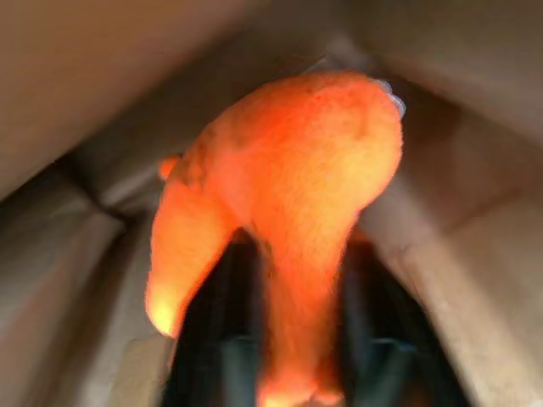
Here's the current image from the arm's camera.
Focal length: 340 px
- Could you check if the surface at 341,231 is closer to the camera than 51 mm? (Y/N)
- N
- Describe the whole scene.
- A bright orange, fuzzy object that looks like a stuffed toy is in the middle of the view, with the dark fingers of a gripper reaching toward it from the bottom. Blurry brown and grayish surfaces surround it, like the inside of a box or bag.
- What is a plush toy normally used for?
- It is normally used for play, cuddling or decoration.
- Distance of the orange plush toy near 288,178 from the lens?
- The orange plush toy near 288,178 is at a depth of 78 mm.
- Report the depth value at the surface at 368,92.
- The photo places the surface at 368,92 at a depth of 84 mm.
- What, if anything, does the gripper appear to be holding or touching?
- The gripper's dark fingers appear to be on either side of a soft, bright orange plush object.
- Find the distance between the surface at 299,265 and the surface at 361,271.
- Between the surface at 299,265 and the surface at 361,271, the distance is 14 mm.
